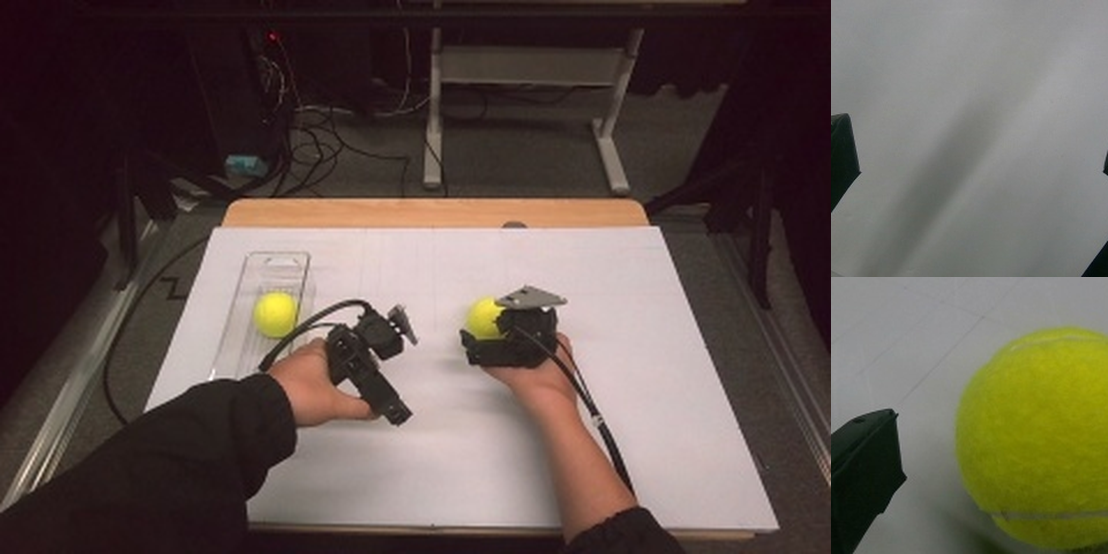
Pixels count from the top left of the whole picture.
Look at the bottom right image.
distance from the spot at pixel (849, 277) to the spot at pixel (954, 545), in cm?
~19.0 cm
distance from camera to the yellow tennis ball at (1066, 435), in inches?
Depth: 2.7 in.
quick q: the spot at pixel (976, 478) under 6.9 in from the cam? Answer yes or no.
yes
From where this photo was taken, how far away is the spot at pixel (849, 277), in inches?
Around 8.8 in.
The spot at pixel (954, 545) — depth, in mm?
About 116 mm.
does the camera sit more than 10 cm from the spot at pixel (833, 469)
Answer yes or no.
no
